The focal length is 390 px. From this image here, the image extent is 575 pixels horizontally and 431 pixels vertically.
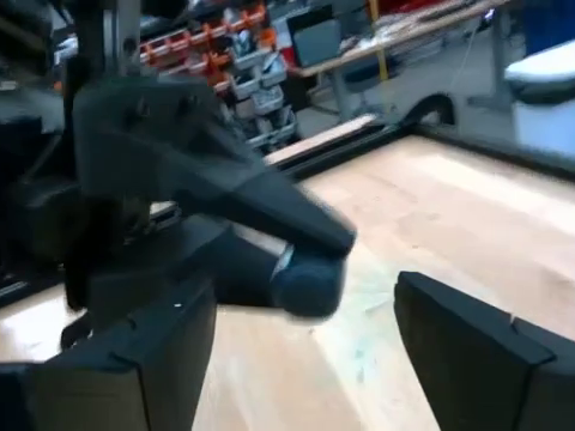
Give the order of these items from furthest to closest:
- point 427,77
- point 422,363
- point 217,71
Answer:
1. point 427,77
2. point 217,71
3. point 422,363

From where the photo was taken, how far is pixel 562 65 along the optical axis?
4.646 feet

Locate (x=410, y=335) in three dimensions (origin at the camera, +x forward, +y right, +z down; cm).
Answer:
(9.7, 3.0, 3.0)

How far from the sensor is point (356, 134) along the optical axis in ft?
2.198

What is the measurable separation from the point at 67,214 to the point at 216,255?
0.051 metres

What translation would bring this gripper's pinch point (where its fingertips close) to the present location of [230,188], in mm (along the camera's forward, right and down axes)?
(1, -21, -27)

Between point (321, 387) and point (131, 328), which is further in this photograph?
point (321, 387)

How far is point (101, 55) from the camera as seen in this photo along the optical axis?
11.6cm

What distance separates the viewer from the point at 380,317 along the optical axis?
32.2 cm

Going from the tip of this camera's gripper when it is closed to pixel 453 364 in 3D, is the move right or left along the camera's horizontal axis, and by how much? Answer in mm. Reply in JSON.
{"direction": "right", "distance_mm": 29}

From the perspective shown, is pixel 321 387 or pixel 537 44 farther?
pixel 537 44

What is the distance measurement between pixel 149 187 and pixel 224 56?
2.141 m

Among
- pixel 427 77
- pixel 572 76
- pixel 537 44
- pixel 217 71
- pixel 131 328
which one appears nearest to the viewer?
pixel 131 328

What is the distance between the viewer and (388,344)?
0.297 metres

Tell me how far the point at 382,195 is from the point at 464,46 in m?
4.617

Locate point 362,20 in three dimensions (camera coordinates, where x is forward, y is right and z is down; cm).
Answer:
(241.8, 45.9, -120.4)

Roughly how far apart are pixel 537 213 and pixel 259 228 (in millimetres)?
364

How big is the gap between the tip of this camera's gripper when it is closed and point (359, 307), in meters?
0.245

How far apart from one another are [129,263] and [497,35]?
3124mm

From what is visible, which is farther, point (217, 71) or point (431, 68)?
point (431, 68)

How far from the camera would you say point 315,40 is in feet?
6.794

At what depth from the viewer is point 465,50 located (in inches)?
161.69

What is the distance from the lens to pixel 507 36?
8.662ft

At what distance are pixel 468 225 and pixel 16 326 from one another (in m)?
0.556

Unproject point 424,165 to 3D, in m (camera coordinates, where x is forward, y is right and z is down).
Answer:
(0.539, 0.186, -0.068)

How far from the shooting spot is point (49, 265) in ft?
0.421

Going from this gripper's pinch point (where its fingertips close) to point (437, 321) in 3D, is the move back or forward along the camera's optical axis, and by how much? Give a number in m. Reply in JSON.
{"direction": "back", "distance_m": 0.025}
